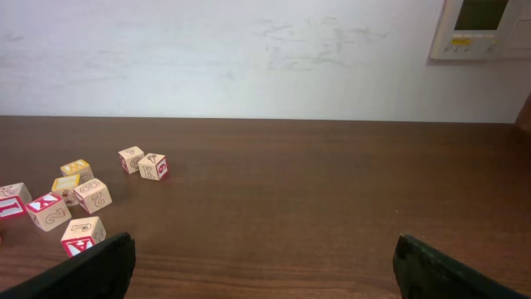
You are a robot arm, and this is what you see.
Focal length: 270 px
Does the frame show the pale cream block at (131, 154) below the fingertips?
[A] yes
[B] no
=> [B]
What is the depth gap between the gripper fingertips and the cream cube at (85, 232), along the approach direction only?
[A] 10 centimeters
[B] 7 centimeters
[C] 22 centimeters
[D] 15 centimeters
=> [D]
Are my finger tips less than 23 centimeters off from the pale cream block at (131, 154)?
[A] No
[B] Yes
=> [A]
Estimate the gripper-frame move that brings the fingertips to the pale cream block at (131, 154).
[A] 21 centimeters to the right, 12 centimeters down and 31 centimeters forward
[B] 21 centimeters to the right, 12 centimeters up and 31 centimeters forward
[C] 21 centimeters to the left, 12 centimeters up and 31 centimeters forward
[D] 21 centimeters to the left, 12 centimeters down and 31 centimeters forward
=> [D]
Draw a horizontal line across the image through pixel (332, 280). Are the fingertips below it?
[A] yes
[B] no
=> [B]
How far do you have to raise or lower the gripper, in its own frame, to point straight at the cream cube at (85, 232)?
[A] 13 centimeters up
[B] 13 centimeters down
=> [B]
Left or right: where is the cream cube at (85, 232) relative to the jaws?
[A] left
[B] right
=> [A]
